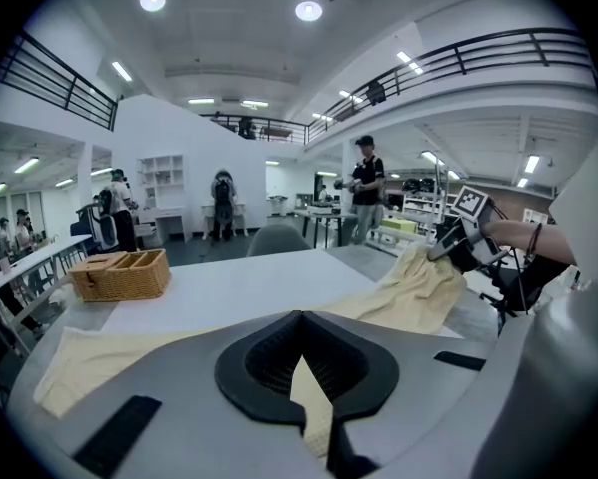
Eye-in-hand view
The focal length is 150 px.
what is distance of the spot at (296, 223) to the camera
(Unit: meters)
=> Around 5.058 meters.
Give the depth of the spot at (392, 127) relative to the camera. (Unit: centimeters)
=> I'd estimate 211.7 centimeters.
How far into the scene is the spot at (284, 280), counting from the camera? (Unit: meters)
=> Somewhere near 0.437 meters.
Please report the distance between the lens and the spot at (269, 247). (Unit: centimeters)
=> I'd say 83.0 centimeters.
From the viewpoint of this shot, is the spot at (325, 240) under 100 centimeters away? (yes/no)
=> no
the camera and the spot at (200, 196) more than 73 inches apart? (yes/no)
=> yes
